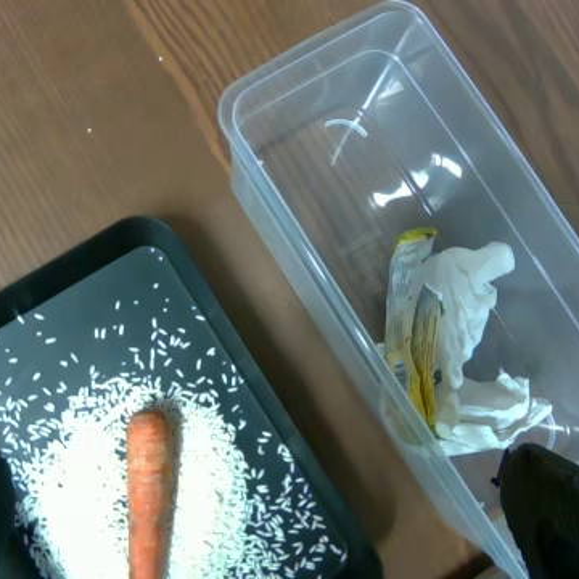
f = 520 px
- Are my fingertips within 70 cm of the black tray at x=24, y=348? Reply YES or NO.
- YES
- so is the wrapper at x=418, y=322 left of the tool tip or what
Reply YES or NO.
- NO
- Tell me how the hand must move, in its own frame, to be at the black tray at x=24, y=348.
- left 14.5 cm, down 10.7 cm, forward 21.0 cm
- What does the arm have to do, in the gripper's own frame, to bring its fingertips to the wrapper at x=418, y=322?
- right 9.6 cm, down 7.7 cm, forward 19.2 cm
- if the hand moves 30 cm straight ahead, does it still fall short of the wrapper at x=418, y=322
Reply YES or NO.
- NO
